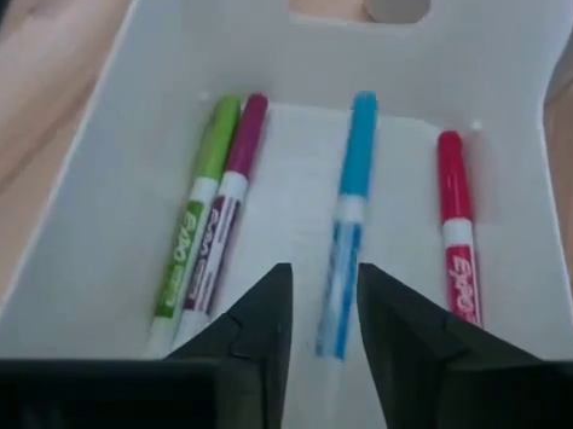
Looking at this photo, which side of the red marker @ (x=456, y=224) holds the purple marker @ (x=225, y=204), left or right? -> left
If a tool must reach the blue marker @ (x=348, y=224) from the side facing the red marker @ (x=456, y=224), is that left or right, from the camera's view? -> right
Swiping on a touchscreen showing this image from the purple marker @ (x=225, y=204) straight over to the blue marker @ (x=348, y=224), would the swipe go left or right? -> right
With x growing to the right, is centre_x minus the light green marker @ (x=192, y=229)'s x greater than zero? -> yes
Which way, right or left, should you tell someone standing behind the camera and facing the same way to turn so the light green marker @ (x=192, y=229) is straight ahead? -> left
